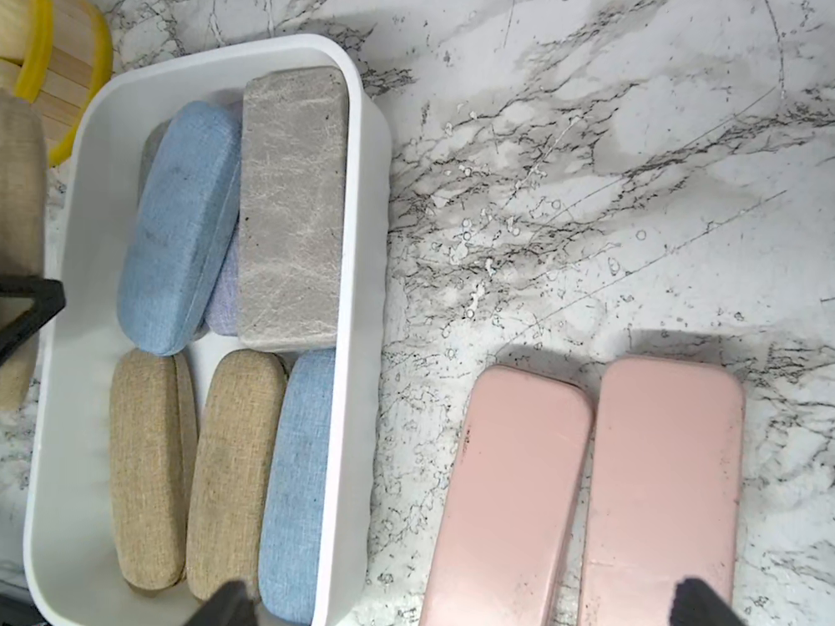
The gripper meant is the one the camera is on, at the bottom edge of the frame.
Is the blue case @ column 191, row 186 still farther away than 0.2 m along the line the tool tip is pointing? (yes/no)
Yes
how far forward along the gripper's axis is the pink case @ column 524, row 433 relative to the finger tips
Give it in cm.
About 18.4 cm
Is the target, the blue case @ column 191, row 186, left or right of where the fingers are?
Left
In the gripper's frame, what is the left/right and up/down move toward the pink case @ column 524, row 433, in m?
Right by 0.031 m, then down by 0.108 m
